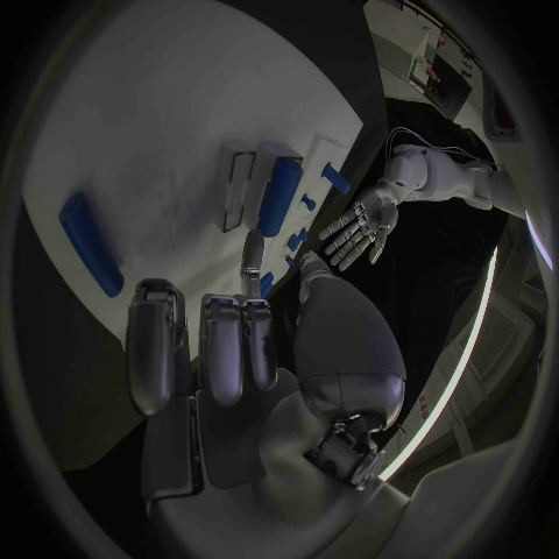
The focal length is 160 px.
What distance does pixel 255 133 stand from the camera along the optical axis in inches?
3.61

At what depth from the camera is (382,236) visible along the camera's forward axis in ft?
0.862

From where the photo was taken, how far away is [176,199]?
3.14 inches

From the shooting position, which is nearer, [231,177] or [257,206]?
[231,177]

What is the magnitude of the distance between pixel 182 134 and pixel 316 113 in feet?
0.423

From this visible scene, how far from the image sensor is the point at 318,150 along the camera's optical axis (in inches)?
6.43

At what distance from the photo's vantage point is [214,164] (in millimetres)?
86

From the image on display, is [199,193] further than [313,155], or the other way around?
[313,155]

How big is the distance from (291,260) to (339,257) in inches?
4.32

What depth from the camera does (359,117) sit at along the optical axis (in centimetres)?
18.5

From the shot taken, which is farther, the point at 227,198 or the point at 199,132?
the point at 227,198

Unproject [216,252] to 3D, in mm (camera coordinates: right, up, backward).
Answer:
(-59, 21, -147)

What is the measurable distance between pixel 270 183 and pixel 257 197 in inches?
0.60

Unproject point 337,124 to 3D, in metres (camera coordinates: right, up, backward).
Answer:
(0.080, 0.162, -0.157)

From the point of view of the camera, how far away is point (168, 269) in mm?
106

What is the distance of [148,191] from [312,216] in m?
0.318

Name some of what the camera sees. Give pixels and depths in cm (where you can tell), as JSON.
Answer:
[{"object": "blue block", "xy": [280, 192], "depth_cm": 11.4}, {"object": "blue bar", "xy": [91, 246]}]

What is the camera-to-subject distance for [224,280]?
187 mm
